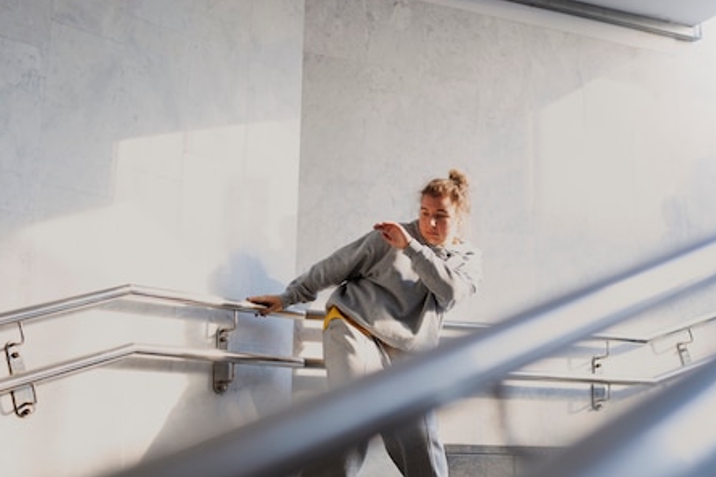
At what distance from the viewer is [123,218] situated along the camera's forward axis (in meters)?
4.02

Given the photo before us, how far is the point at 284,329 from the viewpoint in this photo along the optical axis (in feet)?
14.7

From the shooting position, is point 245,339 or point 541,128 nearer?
point 245,339

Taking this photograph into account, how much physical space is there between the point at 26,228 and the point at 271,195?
4.12 feet

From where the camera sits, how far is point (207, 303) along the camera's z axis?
13.2ft

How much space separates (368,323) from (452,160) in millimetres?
1812

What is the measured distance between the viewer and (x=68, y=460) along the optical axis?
12.0ft

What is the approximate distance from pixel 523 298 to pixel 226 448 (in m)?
4.91

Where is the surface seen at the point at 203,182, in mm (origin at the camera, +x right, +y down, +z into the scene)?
(-709, -256, 4321)

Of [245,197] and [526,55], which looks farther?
[526,55]

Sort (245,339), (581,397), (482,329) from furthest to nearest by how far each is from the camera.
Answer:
(581,397)
(245,339)
(482,329)

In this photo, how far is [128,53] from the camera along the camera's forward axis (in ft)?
13.7

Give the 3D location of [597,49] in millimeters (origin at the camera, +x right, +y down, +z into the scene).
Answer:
(1468, -1162, 5821)

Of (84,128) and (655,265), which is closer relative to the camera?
(655,265)

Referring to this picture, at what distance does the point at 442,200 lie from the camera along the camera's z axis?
3.57 metres

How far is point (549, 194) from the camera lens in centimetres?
545

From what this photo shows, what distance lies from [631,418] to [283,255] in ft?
13.6

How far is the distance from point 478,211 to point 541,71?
3.34ft

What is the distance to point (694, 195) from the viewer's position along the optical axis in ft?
19.6

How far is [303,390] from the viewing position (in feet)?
14.6

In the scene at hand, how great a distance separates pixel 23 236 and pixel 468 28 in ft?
9.32

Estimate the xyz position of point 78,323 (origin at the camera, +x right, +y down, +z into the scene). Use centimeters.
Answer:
(-114, 34, 380)

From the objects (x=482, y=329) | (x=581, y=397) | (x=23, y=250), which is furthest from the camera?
(x=581, y=397)
